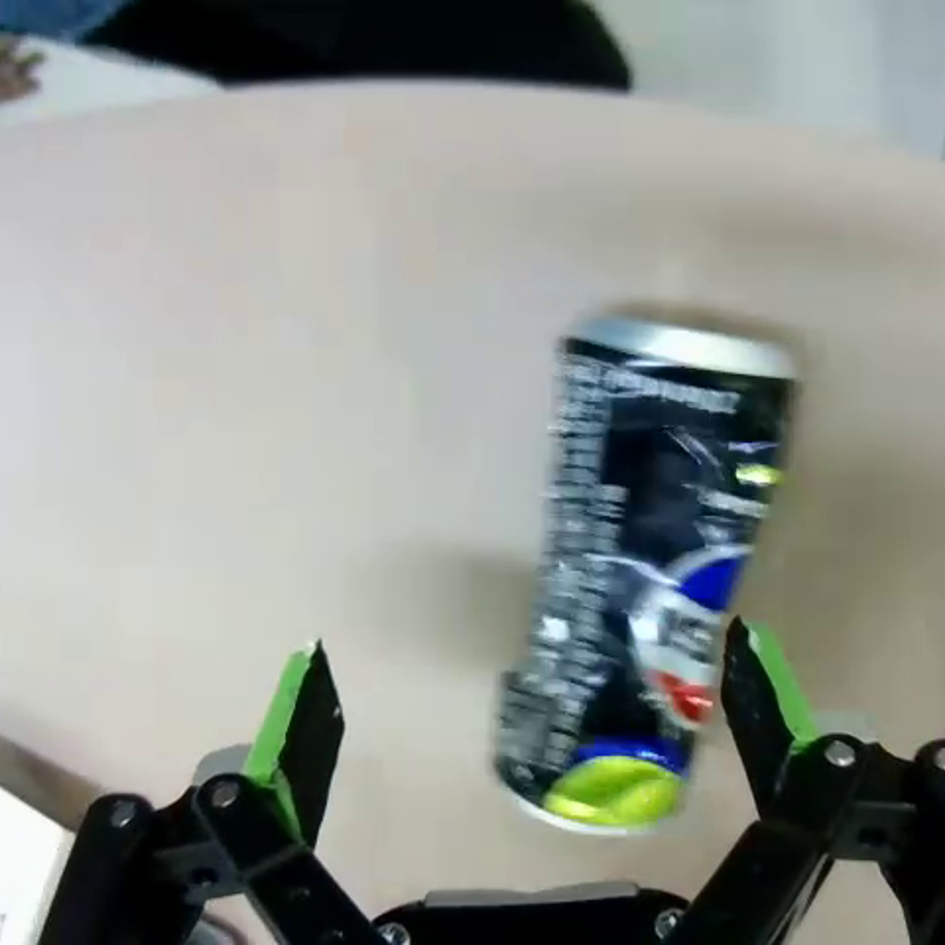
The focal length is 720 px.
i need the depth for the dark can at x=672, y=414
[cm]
around 13.6 cm
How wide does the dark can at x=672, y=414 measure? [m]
around 0.041 m
